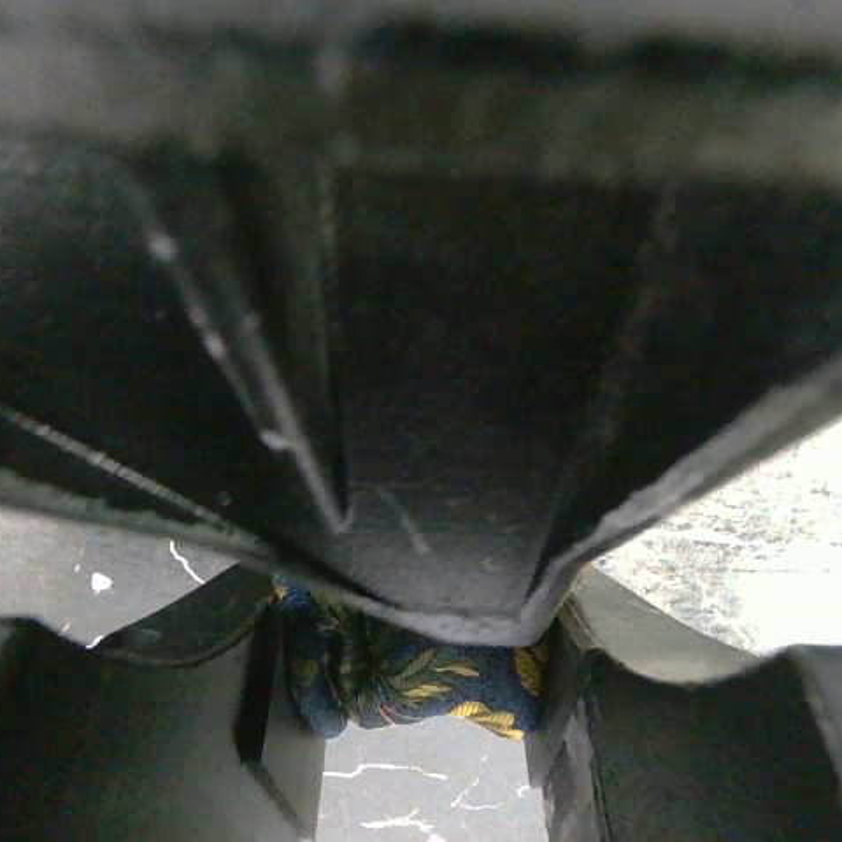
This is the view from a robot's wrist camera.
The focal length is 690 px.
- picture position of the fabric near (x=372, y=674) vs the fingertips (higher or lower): lower
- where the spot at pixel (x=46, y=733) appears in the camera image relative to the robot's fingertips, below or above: below
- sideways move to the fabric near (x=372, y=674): 0.8 cm to the left
